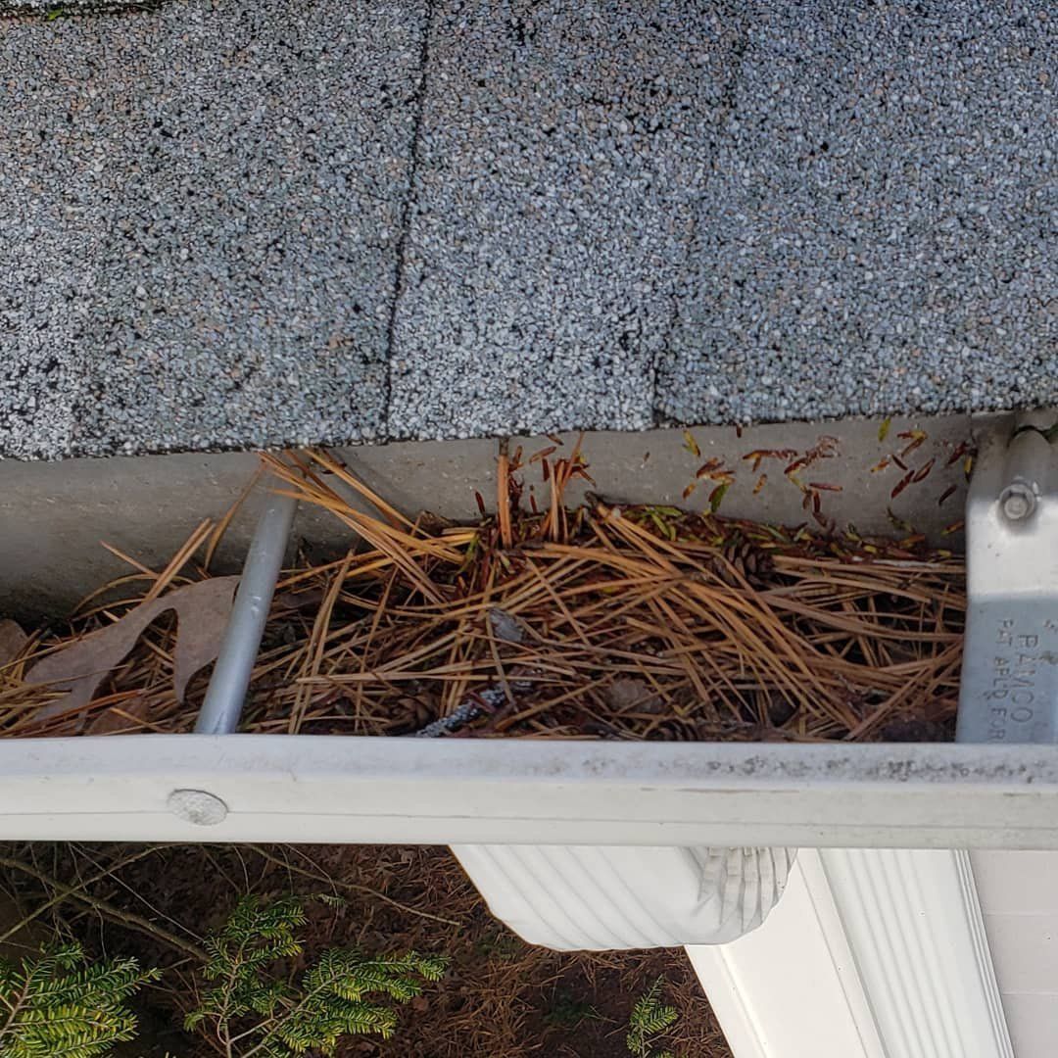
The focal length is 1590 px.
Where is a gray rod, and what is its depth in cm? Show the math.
Position in the image: (248, 619)
Edge pixels: (214, 733), (283, 497)
Apparent size = √((283 - 214)² + (733 - 497)²) = 246 px
Actual size ≈ 9.4 cm
Depth = focal length × actual size / apparent size = 1590 × 9.4 / 246 = 60.8 cm
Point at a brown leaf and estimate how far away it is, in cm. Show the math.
Position in the image: (122, 636)
Edge pixels: (27, 683), (233, 598)
Apparent size = √((233 - 27)² + (683 - 598)²) = 223 px
Actual size ≈ 9.2 cm
Depth = focal length × actual size / apparent size = 1590 × 9.2 / 223 = 65.6 cm
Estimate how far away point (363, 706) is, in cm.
63.2
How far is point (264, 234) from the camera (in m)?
0.54
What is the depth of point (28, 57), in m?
0.59
